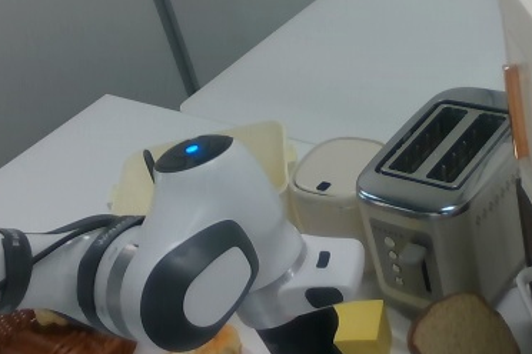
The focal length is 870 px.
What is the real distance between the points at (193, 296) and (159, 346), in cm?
4.9
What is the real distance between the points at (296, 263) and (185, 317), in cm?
13.0
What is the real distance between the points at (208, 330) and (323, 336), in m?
0.16
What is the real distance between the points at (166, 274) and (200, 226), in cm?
5.0
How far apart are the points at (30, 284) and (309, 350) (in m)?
0.26
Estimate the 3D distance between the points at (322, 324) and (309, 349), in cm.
2.5
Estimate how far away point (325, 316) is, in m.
0.80
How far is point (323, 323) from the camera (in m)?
0.80
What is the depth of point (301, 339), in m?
0.79
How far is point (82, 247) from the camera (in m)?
0.73
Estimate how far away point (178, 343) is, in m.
0.68
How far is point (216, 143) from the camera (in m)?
0.72
